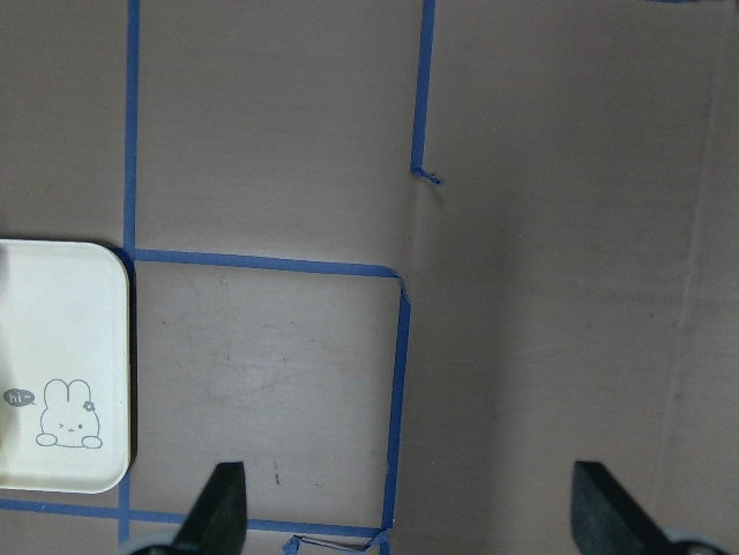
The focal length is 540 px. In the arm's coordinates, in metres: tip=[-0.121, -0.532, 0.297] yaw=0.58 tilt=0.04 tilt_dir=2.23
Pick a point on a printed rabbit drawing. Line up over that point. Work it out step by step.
Printed rabbit drawing: pixel (71, 424)
Going straight down, the gripper lands at: (390, 321)
Gap right in the picture: about -0.289 m
Gap up in the picture: about -0.088 m
Picture right, in the arm's axes = (cos(yaw), sin(yaw)) = (cos(0.58), sin(0.58)) = (0.836, 0.548)
Picture up, in the arm's axes = (-sin(yaw), cos(yaw)) = (-0.548, 0.836)
Move = gap right * picture right + gap up * picture up = -0.289 * (0.836, 0.548) + (-0.088) * (-0.548, 0.836) = (-0.193, -0.232) m
Goal = tip + move = (-0.121, -0.532) + (-0.193, -0.232) = (-0.314, -0.764) m
Length of the move = sqrt((-0.193)^2 + (-0.232)^2) = 0.302 m
Lined up before moving (within 0.02 m)? 0.302 >= 0.02, so no
